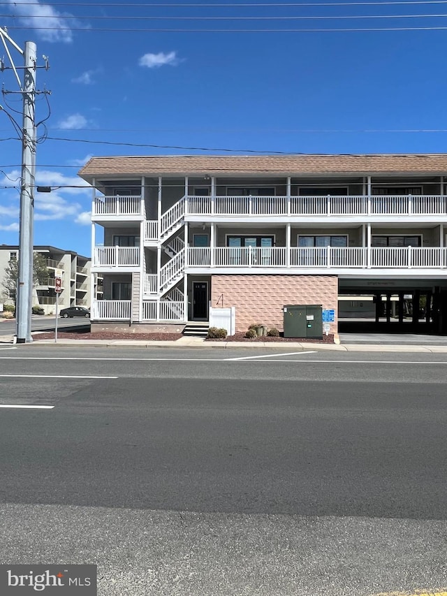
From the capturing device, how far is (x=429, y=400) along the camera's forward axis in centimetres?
802

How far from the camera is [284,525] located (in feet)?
11.8

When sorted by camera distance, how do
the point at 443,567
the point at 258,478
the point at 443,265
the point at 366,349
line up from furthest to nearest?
the point at 443,265 → the point at 366,349 → the point at 258,478 → the point at 443,567

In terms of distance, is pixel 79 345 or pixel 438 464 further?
pixel 79 345

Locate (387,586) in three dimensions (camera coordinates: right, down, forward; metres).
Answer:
(1.03, 1.81, 2.84)

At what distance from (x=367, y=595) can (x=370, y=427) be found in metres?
3.72

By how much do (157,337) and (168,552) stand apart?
17.6m

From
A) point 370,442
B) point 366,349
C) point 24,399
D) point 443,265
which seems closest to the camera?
point 370,442

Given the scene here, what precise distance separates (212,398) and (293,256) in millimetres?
16115

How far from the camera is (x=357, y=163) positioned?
23438 millimetres

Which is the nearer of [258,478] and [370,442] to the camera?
[258,478]

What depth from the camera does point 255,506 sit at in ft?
12.8

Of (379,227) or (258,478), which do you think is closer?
(258,478)

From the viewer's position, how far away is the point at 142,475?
4.54 meters

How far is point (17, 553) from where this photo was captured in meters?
3.14

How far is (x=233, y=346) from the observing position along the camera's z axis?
56.6 feet

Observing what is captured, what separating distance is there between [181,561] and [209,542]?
299mm

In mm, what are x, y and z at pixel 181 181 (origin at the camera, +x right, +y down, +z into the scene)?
(-2309, -6373, 24797)

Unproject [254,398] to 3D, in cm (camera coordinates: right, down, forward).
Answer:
(56, 180, 811)

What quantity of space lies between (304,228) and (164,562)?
907 inches

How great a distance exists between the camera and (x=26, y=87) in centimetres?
1828

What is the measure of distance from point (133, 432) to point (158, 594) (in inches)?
129

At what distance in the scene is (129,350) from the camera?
16.6 meters
